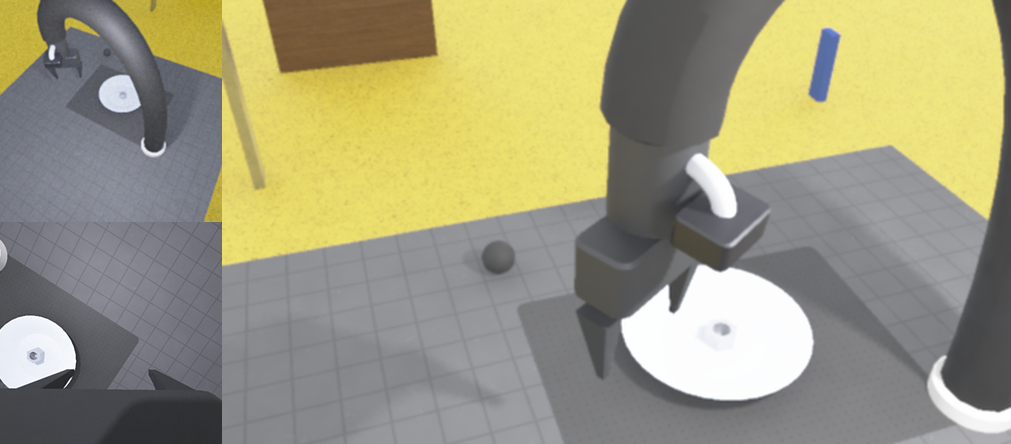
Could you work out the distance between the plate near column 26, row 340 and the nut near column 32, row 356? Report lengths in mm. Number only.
44
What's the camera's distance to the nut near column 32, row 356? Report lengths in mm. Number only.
326
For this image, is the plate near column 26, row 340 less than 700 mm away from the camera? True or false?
true
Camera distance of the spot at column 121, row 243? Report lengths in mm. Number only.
287
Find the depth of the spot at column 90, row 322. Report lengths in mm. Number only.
314
